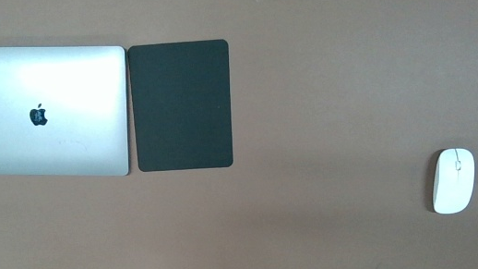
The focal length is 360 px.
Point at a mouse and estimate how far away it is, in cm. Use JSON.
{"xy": [454, 180], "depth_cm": 58.8}
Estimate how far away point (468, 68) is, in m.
0.573
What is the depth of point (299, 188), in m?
0.621
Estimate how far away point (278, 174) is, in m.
0.616
